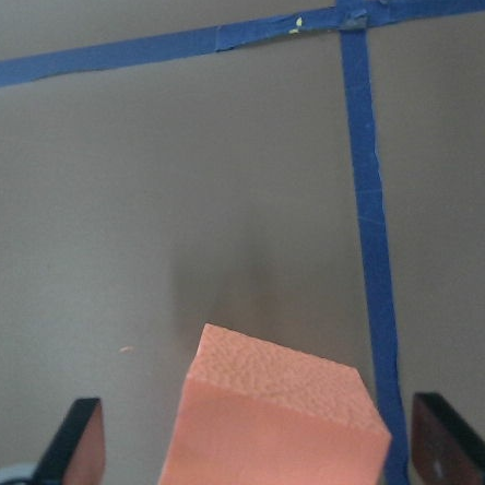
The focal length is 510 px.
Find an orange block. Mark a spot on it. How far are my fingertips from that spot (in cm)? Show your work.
Where the fingertips would meet: at (254, 407), depth ~ 16.0 cm
Orange block: at (273, 414), depth ~ 13.5 cm
Ahead = object depth - fingertip depth = 13.5 - 16.0 = -2.5 cm
Right of the fingertips ~ 0.3 cm
Down from the fingertips ~ -0.7 cm
Straight-line distance = sqrt(ahead**2 + right**2 + down**2) = sqrt((-2.5)**2 + 0.3**2 + (-0.7)**2) = 2.6 cm
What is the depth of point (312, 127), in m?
0.188
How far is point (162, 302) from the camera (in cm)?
19.6
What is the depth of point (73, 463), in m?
0.116
